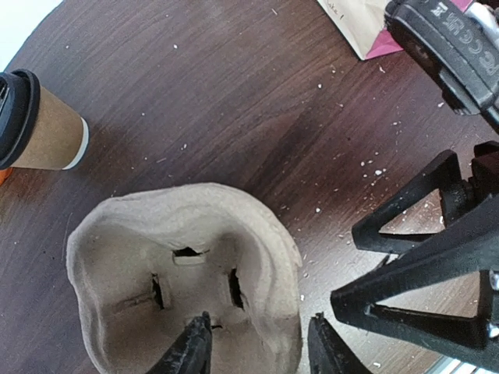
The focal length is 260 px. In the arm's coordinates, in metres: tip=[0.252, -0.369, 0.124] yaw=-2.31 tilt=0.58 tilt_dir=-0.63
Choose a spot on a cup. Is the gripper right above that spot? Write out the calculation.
Cup: pixel (44, 135)
Where the gripper would land: (259, 328)
Error right in the picture ≈ -0.182 m
Error up in the picture ≈ 0.112 m
Picture right, in the arm's axes = (cos(yaw), sin(yaw)) = (cos(-2.31), sin(-2.31)) = (-0.674, -0.739)
Picture up, in the arm's axes = (-sin(yaw), cos(yaw)) = (0.739, -0.674)
Move = error right × picture right + error up × picture up = -0.182 × (-0.674, -0.739) + 0.112 × (0.739, -0.674) = (0.205, 0.059) m
Goal = tip + move = (0.252, -0.369) + (0.205, 0.059) = (0.457, -0.310) m
Distance to move = √(0.205² + 0.059²) = 0.213 m
Lined up (within 0.02 m)? 0.213 ≥ 0.02, so no
